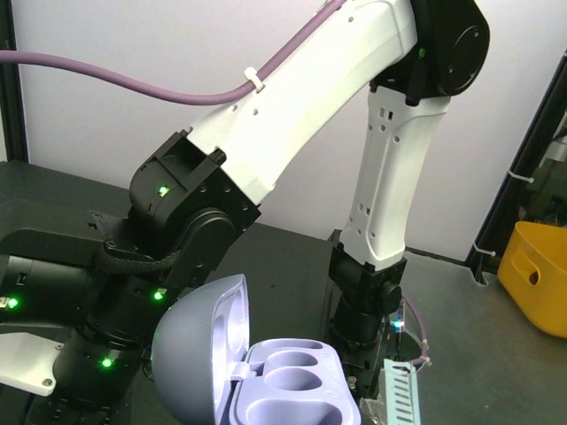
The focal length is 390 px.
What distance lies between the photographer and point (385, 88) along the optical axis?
0.357 meters

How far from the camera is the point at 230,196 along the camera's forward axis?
256 millimetres

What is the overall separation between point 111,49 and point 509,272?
880 millimetres

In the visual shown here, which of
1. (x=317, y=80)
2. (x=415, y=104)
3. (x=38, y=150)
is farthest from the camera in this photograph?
(x=38, y=150)

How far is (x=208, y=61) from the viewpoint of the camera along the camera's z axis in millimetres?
736

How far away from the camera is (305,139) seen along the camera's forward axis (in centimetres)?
28.4

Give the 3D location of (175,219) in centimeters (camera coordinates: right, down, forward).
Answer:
(-6.6, 0.4, 24.0)

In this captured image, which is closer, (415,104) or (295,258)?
(415,104)

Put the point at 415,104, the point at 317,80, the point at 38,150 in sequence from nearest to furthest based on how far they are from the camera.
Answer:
the point at 317,80, the point at 415,104, the point at 38,150

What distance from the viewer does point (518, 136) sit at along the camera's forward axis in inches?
26.86

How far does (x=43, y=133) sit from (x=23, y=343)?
2.389ft

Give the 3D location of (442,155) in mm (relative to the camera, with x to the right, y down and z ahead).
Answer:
(302, -108, 723)

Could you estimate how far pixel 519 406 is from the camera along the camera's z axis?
485 mm

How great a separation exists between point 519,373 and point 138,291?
0.550 m

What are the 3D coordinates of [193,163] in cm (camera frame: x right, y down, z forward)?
(-6.0, -3.3, 26.2)

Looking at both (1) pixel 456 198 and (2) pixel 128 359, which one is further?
(1) pixel 456 198

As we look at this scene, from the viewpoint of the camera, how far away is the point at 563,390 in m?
0.521

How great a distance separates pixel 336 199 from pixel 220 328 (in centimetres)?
71.8

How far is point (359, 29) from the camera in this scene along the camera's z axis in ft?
0.883

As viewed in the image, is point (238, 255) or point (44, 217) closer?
point (44, 217)

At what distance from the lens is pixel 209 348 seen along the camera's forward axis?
3.39 inches

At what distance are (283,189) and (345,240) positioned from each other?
36.8 cm

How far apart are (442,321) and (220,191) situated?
50.7cm
